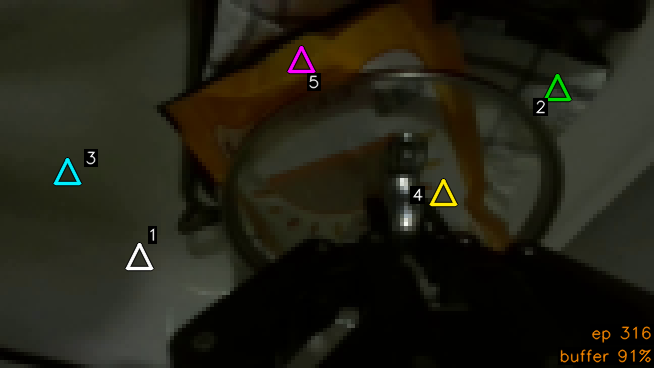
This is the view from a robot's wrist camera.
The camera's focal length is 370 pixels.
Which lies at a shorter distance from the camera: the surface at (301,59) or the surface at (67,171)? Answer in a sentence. I'd say the surface at (301,59).
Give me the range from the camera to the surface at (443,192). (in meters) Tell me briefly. Roughly 0.185m from the viewpoint.
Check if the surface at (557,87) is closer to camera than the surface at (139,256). yes
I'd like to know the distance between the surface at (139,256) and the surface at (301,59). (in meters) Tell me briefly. roughly 0.281m
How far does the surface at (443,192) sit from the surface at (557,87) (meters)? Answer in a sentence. I'd say 0.071m.
